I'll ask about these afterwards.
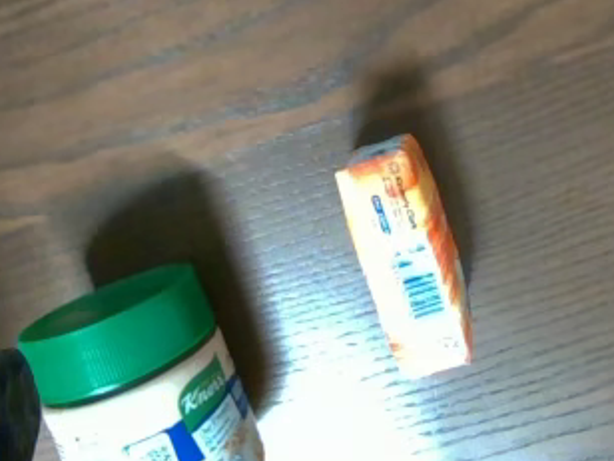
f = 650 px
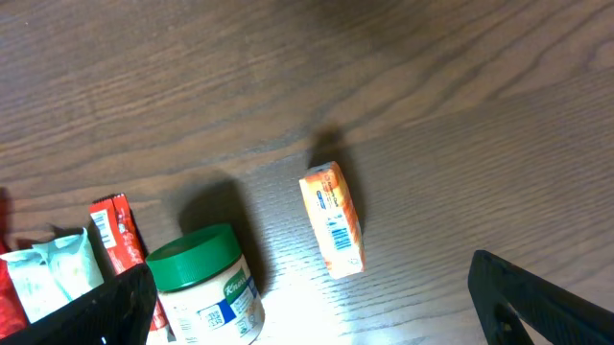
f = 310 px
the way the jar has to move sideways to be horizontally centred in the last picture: right.
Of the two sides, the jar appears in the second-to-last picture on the left.
